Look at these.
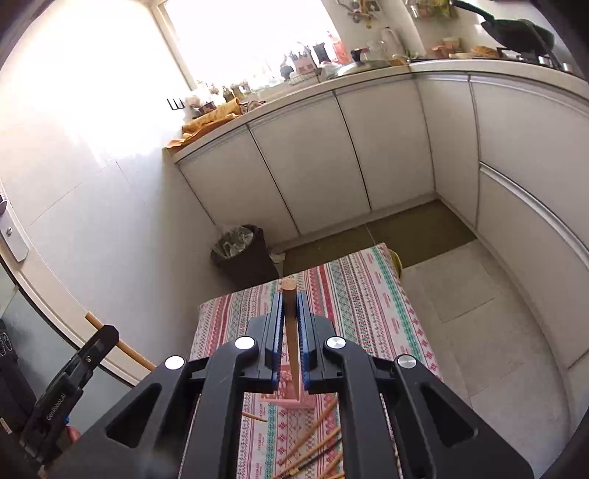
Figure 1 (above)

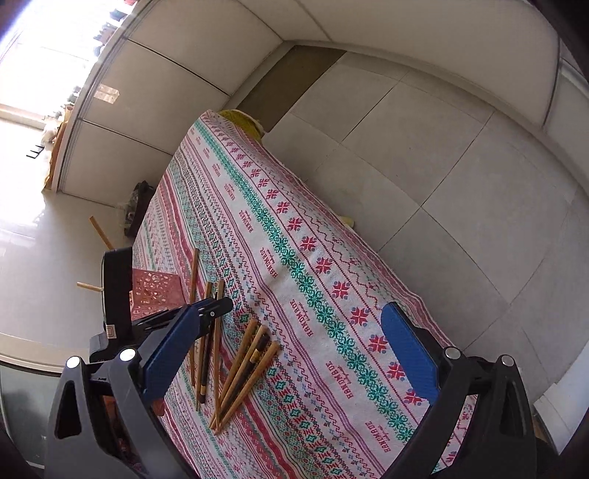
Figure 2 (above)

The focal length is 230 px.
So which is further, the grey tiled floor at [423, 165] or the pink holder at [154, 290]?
the grey tiled floor
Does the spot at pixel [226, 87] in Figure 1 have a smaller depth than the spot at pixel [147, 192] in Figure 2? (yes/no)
no
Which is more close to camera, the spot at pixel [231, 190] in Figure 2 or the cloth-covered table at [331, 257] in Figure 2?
the cloth-covered table at [331, 257] in Figure 2
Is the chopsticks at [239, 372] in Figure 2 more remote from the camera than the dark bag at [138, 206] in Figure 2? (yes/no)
no
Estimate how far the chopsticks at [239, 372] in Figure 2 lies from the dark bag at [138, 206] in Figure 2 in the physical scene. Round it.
approx. 88 cm
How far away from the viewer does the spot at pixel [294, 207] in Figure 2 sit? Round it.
approx. 25 cm
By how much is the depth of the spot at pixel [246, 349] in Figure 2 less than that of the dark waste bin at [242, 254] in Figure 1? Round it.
71 cm
